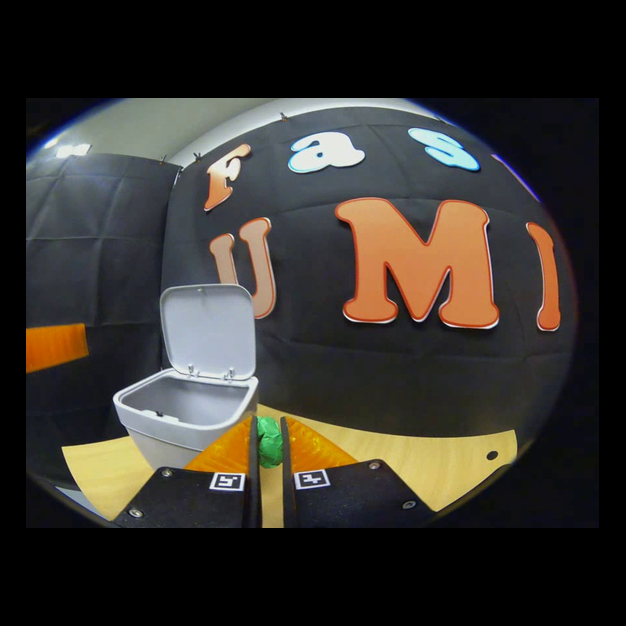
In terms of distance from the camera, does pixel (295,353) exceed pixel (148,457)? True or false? True.
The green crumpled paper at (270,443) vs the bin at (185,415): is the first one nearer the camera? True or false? True.
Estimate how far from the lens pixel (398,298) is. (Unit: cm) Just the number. 41.2
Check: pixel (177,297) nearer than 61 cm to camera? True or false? True.
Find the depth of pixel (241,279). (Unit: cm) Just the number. 56.5
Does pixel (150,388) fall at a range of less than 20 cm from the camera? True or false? False.
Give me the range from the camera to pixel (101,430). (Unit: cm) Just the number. 40.1
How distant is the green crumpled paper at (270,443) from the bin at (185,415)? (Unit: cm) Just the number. 41.0
